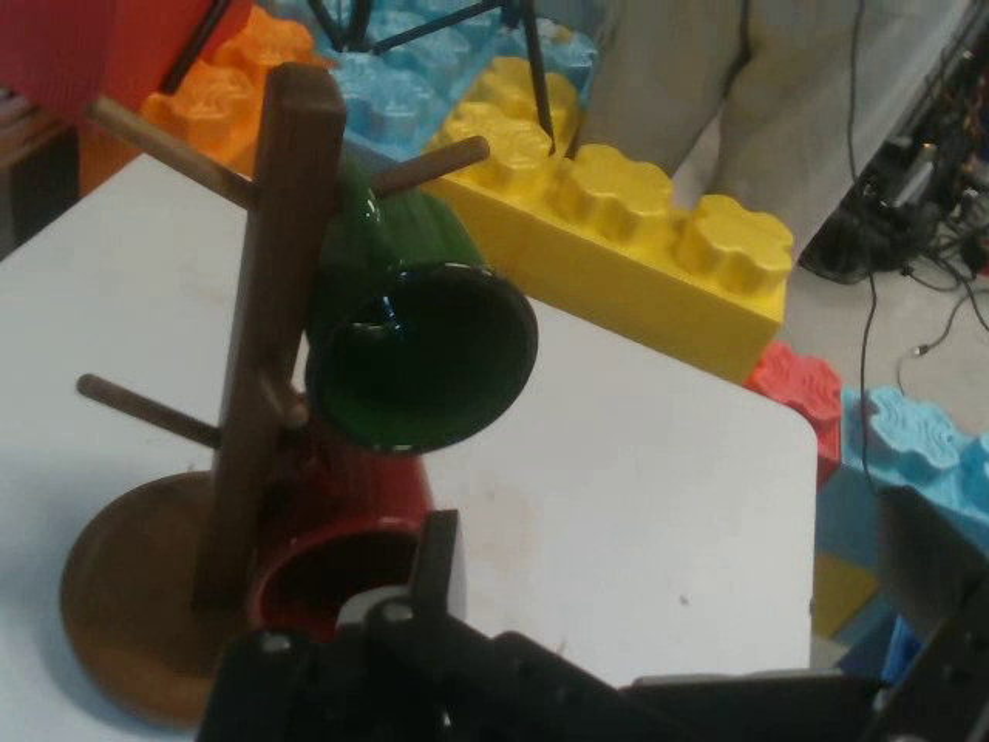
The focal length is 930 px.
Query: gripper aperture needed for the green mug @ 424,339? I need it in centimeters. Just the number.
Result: 8.6
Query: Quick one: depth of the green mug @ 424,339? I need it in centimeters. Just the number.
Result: 40.7
